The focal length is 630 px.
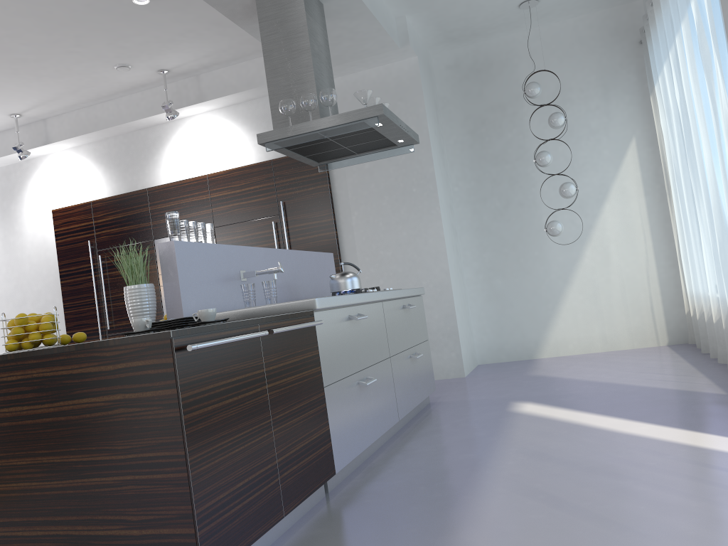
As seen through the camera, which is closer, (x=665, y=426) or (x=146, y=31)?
(x=665, y=426)

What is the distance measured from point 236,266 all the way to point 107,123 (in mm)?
4311

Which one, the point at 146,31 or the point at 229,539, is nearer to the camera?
the point at 229,539

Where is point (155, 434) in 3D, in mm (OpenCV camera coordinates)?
(-637, 494, 1926)

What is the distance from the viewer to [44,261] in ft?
25.5

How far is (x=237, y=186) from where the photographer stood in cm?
684

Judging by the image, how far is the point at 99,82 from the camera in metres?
6.55

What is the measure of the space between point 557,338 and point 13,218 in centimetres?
670

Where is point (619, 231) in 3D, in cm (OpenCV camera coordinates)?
(262, -43, 648)

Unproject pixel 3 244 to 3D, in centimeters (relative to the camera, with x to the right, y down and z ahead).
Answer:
(-456, -36, 797)

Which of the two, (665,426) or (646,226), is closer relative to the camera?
(665,426)

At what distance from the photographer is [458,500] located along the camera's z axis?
102 inches

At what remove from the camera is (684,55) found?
4.53m

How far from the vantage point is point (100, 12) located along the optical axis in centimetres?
515

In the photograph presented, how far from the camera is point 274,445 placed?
7.86 feet

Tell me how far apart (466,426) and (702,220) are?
8.21ft

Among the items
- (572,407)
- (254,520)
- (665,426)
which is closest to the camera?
(254,520)

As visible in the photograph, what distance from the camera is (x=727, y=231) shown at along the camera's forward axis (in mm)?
4125

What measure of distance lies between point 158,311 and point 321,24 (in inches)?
153

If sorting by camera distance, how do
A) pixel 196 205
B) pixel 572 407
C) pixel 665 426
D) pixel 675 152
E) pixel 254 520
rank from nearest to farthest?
pixel 254 520
pixel 665 426
pixel 572 407
pixel 675 152
pixel 196 205

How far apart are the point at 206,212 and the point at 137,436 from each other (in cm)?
525

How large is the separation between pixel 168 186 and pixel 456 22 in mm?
3589

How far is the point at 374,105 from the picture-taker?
4.05m
